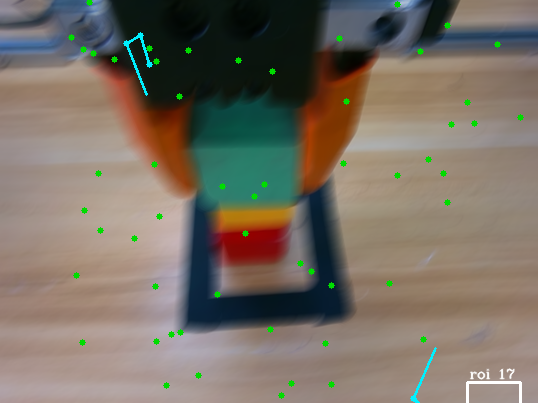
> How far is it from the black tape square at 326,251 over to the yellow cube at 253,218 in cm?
Around 7.7 centimeters.
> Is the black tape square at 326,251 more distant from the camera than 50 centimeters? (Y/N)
N.
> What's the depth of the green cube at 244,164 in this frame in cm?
Around 11.7 centimeters.
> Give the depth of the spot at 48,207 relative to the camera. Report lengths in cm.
Around 23.5 centimeters.
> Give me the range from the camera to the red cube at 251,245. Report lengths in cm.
Around 19.2 centimeters.
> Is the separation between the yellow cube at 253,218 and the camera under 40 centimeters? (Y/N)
Y.
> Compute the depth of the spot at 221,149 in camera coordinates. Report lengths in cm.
Around 11.1 centimeters.
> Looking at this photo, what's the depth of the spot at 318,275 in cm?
Around 21.5 centimeters.
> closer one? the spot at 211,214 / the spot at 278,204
The spot at 278,204.
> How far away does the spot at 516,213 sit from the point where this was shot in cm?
Around 23.9 centimeters.
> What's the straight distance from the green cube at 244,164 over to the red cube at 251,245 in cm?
Around 8.4 centimeters.
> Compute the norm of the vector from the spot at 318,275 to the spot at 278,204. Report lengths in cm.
Around 9.8 centimeters.
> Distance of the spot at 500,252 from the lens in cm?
Around 22.5 centimeters.
